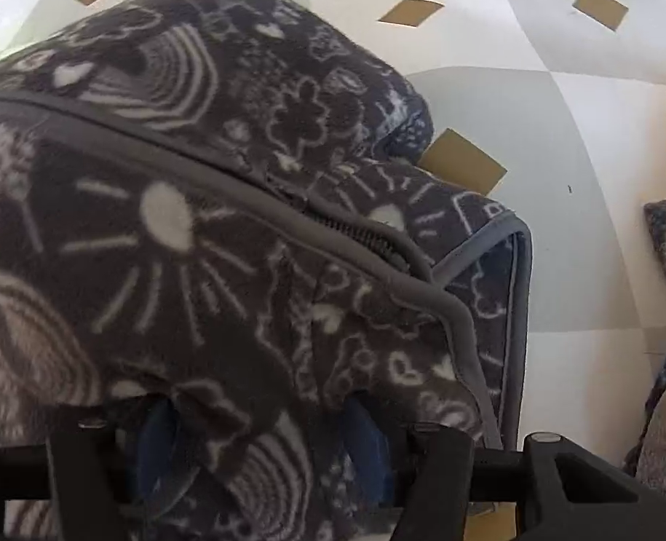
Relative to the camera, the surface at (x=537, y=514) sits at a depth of 6.8cm.
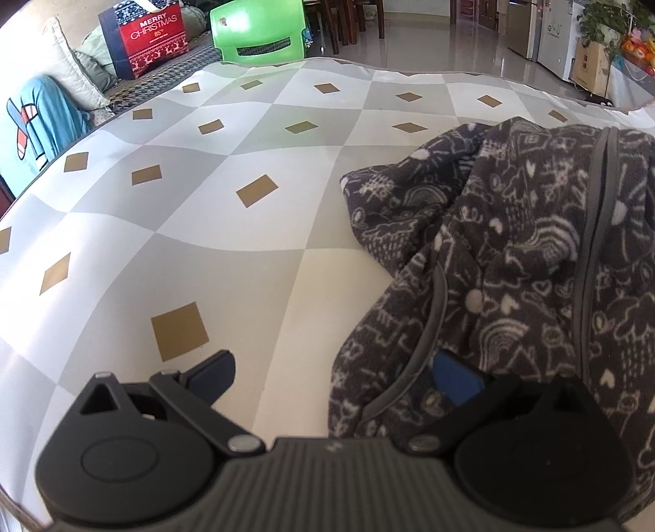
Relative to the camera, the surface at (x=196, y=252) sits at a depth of 27.9cm.
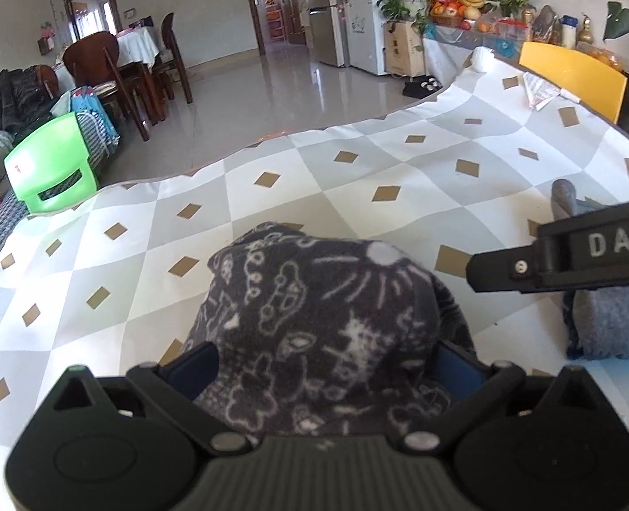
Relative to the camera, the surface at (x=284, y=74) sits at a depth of 261.3cm.
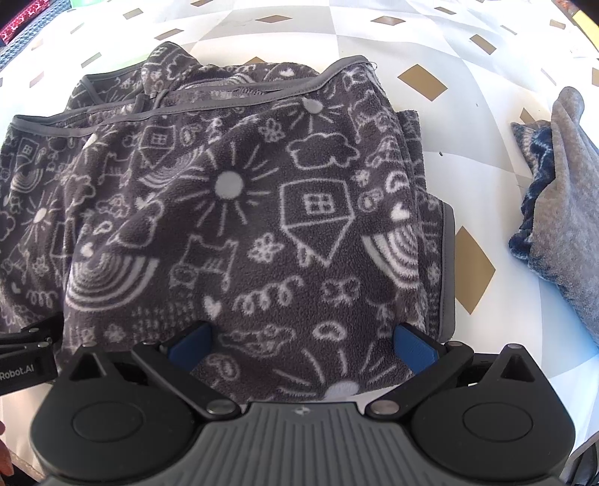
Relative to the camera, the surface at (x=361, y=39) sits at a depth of 23.0cm.
